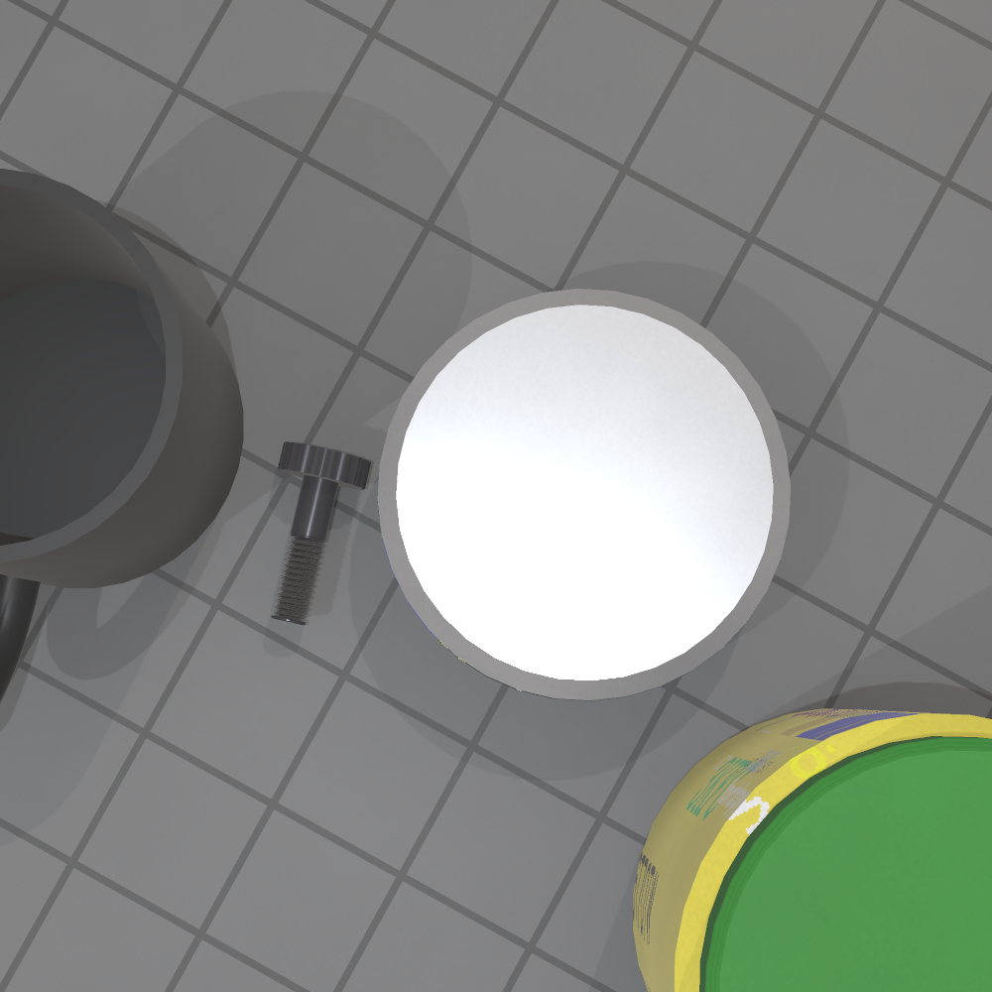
Determine the physical width of the can. Use cm. 8.4 cm
